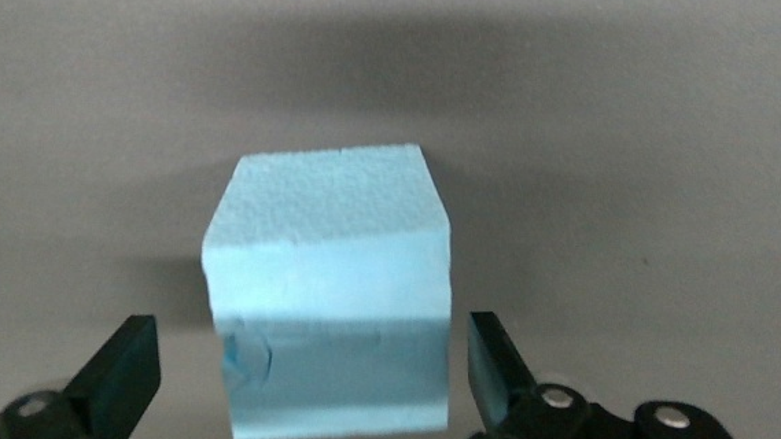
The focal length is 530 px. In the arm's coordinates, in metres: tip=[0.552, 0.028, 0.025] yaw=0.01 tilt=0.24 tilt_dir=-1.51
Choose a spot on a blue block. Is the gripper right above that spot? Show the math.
Blue block: pixel (330, 286)
Spot straight below the gripper: (315, 348)
Offset right in the image ≈ 0.006 m
Offset up in the image ≈ 0.041 m
Image right, in the arm's axes = (cos(yaw), sin(yaw)) = (cos(0.01), sin(0.01)) = (1.000, 0.010)
Image up, in the arm's axes = (-sin(yaw), cos(yaw)) = (-0.010, 1.000)
Move = offset right × image right + offset up × image up = 0.006 × (1.000, 0.010) + 0.041 × (-0.010, 1.000) = (0.006, 0.041) m
Target = tip + move = (0.552, 0.028) + (0.006, 0.041) = (0.558, 0.069) m
Length of the move = √(0.006² + 0.041²) = 0.041 m
Lined up (within 0.02 m)? 0.041 ≥ 0.02, so no
